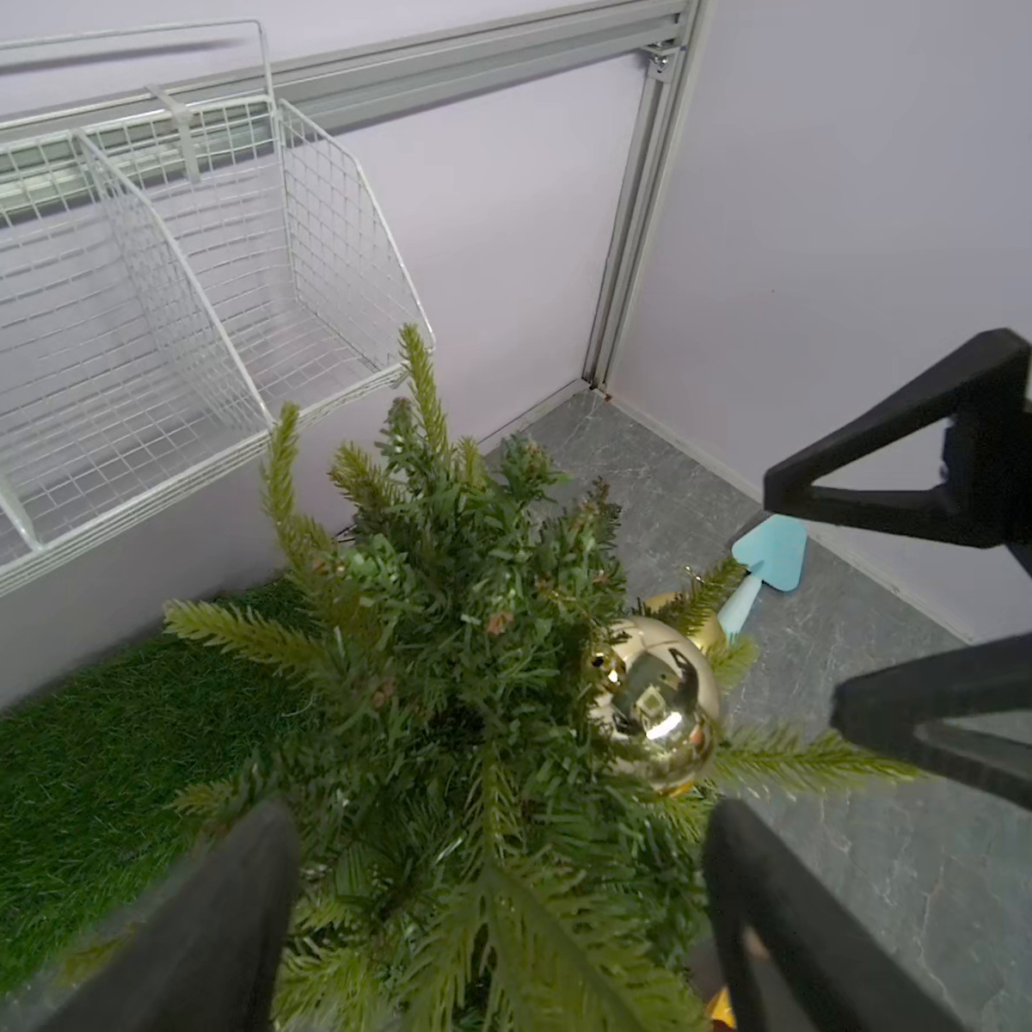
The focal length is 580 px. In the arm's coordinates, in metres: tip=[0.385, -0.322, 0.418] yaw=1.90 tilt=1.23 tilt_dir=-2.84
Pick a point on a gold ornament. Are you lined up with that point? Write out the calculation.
Gold ornament: at (654, 711)
Where the gripper would land, going straight down: (468, 930)
Gap right in the picture: about 0.057 m
Gap up in the picture: about 0.051 m
Picture right, in the arm's axes = (cos(yaw), sin(yaw)) = (cos(1.90), sin(1.90)) = (-0.323, 0.946)
Picture up, in the arm's axes = (-sin(yaw), cos(yaw)) = (-0.946, -0.323)
Move = gap right * picture right + gap up * picture up = 0.057 * (-0.323, 0.946) + 0.051 * (-0.946, -0.323) = (-0.067, 0.037) m
Target = tip + move = (0.385, -0.322) + (-0.067, 0.037) = (0.318, -0.285) m
Distance to move = sqrt((-0.067)^2 + 0.037^2) = 0.077 m
Lined up (within 0.02 m)? 0.077 >= 0.02, so no
